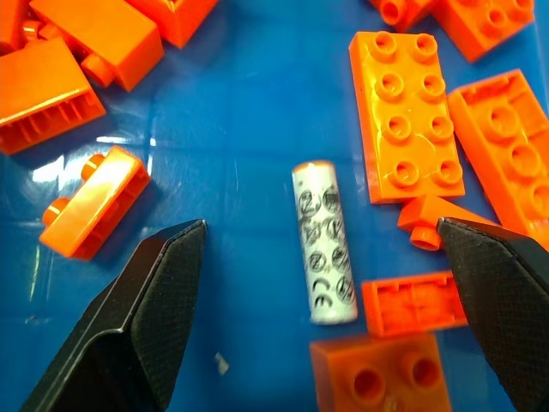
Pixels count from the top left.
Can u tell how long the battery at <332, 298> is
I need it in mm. approx. 49 mm
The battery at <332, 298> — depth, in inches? approx. 3.9 in
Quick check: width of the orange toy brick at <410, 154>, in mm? approx. 31 mm
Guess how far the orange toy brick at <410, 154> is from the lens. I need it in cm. approx. 11.3 cm
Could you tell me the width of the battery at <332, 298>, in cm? approx. 1.4 cm
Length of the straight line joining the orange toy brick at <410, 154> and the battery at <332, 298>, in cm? approx. 5.5 cm
